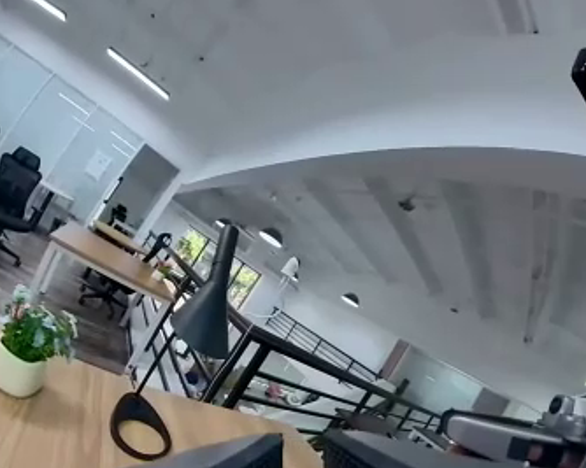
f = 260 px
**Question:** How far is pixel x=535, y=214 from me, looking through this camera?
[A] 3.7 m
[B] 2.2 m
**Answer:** B

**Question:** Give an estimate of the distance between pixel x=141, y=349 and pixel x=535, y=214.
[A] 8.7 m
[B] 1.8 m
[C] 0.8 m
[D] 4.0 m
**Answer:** D

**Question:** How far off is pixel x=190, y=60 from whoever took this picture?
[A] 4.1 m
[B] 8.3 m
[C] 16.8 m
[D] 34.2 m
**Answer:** A

